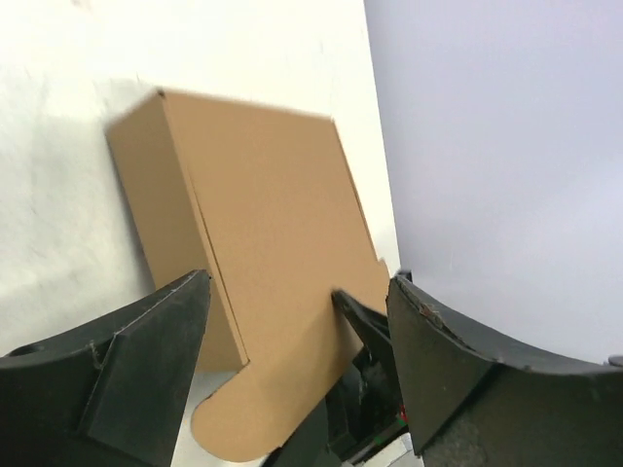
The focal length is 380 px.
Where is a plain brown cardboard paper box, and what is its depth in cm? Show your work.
Pixel: (240, 192)
Endpoints: (217, 99), (308, 413)
Span in the image = sqrt((308 - 217)**2 + (413 - 99)**2) = 327 px
Real span ~ 23.9 cm
Depth = focal length * real span / span in the image = 380 * 23.9 / 327 = 27.8 cm
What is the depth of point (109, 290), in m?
0.264
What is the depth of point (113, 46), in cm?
27.2
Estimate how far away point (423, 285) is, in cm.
91.9
